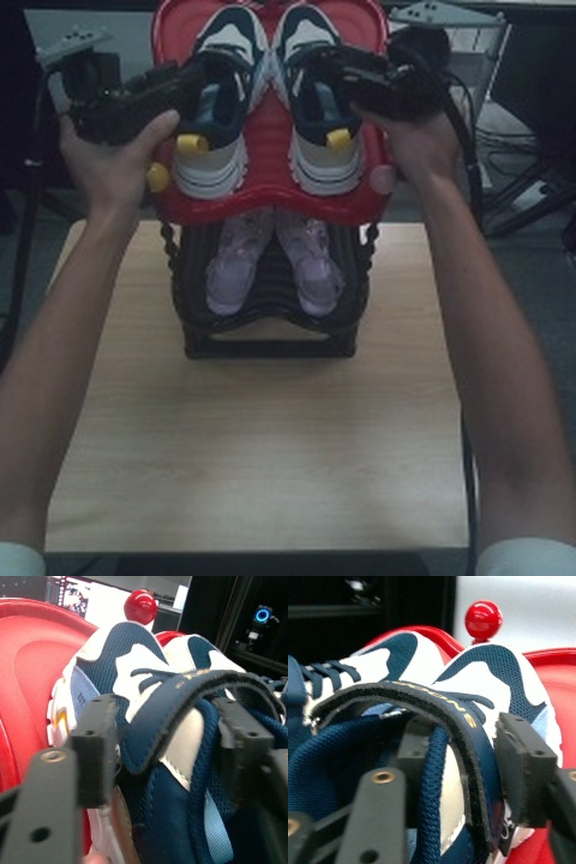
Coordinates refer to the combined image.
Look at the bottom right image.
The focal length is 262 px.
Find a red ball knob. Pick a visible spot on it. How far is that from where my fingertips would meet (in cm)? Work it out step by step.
Where the fingertips would meet: pixel (464, 734), depth ≈ 11.2 cm
Red ball knob: pixel (482, 617), depth ≈ 21.1 cm
Forward = object depth − fingertip depth = 21.1 − 11.2 = 9.9 cm
Right of the fingertips ≈ 2.3 cm
Down from the fingertips ≈ -8.9 cm
Distance = √(forward² + right² + down²) = √(9.9² + 2.3² + (-8.9)²) = 13.5 cm
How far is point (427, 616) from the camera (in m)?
1.476
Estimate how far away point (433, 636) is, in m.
0.276
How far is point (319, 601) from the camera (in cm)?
108.2
